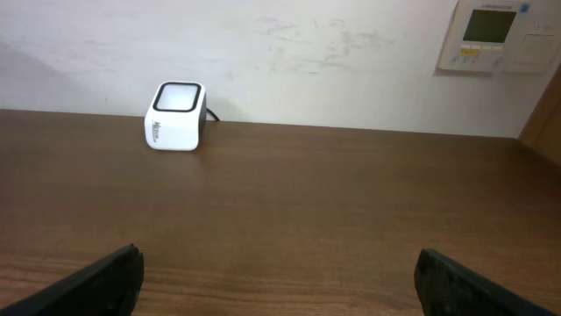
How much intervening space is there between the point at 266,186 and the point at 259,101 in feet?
0.812

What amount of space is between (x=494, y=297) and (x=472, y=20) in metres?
0.615

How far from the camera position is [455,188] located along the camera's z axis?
0.447 meters

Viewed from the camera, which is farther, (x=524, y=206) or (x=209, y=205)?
(x=524, y=206)

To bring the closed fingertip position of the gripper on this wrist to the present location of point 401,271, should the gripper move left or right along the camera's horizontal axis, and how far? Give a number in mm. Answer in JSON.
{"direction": "right", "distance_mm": 130}

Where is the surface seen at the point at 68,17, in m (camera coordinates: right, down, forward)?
(-0.392, -0.260, 0.527)

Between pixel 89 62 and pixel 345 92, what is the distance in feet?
1.720

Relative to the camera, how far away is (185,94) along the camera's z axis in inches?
20.52

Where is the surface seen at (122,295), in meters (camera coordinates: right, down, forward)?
(-0.046, 0.041, 0.083)

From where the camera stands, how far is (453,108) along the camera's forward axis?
609 millimetres

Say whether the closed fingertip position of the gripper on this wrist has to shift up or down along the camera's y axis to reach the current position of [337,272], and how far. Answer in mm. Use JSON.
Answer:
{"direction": "down", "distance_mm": 85}

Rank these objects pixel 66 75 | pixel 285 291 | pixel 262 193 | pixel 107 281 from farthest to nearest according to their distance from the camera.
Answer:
pixel 66 75 → pixel 262 193 → pixel 285 291 → pixel 107 281

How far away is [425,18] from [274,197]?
43.7 centimetres

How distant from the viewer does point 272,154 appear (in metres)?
0.504

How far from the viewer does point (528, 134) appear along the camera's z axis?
61.7 centimetres

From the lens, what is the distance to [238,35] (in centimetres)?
54.1

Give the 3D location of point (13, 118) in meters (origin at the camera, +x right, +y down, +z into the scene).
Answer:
(-0.531, -0.077, 0.566)

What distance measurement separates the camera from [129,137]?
529mm

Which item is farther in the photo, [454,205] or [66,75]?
[66,75]

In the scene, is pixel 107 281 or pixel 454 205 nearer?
pixel 107 281

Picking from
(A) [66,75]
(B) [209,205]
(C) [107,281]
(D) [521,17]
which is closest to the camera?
(C) [107,281]

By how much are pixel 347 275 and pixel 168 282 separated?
17.8cm

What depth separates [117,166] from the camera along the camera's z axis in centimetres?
44.1

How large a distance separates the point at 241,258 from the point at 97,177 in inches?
10.30

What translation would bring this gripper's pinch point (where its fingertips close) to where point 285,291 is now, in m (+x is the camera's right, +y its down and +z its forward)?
(0.007, 0.094, 0.177)

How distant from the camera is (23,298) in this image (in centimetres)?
25.0

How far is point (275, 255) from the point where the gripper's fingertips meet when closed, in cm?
22.5
